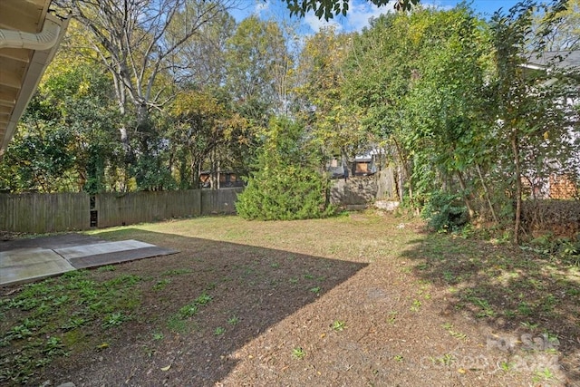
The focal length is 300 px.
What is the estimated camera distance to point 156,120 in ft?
39.0

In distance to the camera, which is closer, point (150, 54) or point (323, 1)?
point (323, 1)

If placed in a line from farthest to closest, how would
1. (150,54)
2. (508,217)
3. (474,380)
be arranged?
(150,54) > (508,217) > (474,380)

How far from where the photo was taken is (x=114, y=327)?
8.63 feet

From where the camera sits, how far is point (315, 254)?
4996 millimetres

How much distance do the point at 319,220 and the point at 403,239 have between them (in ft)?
12.4

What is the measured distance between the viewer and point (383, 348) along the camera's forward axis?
219 centimetres

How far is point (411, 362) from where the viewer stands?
2.02 meters

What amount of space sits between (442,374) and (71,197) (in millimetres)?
10896

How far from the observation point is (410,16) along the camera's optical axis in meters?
11.0

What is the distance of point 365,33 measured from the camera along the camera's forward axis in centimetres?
1337

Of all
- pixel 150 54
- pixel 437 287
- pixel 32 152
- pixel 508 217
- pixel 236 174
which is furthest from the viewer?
pixel 236 174

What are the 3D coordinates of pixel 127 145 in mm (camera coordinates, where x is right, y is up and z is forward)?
(-5838, 1724, 10773)

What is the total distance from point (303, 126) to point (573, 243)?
27.5 feet

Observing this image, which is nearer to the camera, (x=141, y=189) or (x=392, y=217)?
(x=392, y=217)

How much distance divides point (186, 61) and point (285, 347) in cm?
1515

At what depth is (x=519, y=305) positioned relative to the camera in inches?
106

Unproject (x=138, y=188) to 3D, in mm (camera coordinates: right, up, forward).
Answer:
(-5535, 165, 10945)

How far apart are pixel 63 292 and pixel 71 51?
1170 centimetres

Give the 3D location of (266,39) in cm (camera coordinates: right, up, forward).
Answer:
(-115, 765, 1491)

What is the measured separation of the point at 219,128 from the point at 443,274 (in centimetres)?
1201

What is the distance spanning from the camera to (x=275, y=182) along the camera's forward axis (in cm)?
984

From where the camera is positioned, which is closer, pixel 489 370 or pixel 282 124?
pixel 489 370
